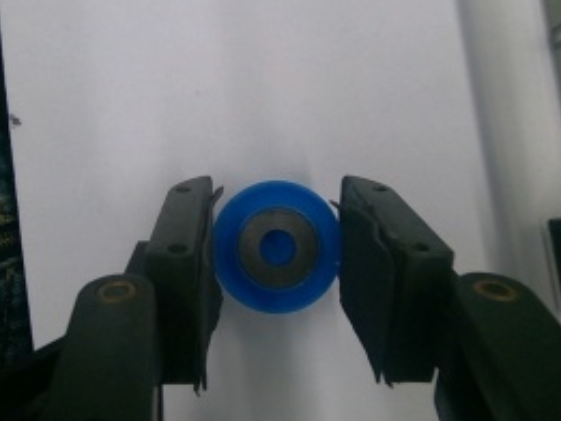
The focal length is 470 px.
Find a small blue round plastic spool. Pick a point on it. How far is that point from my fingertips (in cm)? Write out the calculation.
Where the fingertips would meet: at (272, 220), depth ~ 11.2 cm
Small blue round plastic spool: at (271, 194), depth ~ 9.0 cm
Ahead = object depth - fingertip depth = 9.0 - 11.2 = -2.2 cm
Right of the fingertips ~ -0.2 cm
Down from the fingertips ~ -0.7 cm
Straight-line distance = sqrt(ahead**2 + right**2 + down**2) = sqrt((-2.2)**2 + (-0.2)**2 + (-0.7)**2) = 2.3 cm
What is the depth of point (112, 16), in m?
0.122
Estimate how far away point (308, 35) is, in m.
0.121
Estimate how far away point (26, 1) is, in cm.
12.2
